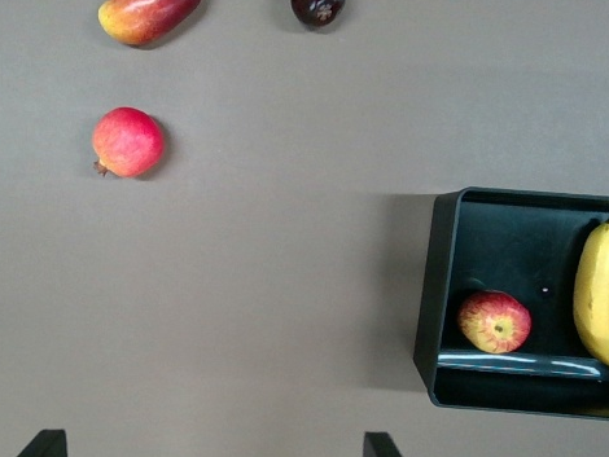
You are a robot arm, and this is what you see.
Suppose the image were accidentally flipped left-to-right. On which side of centre would the banana then be, right or left?

left

If the banana should be pushed toward the apple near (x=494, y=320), do the fingers go on its left or right side in the camera image?

right

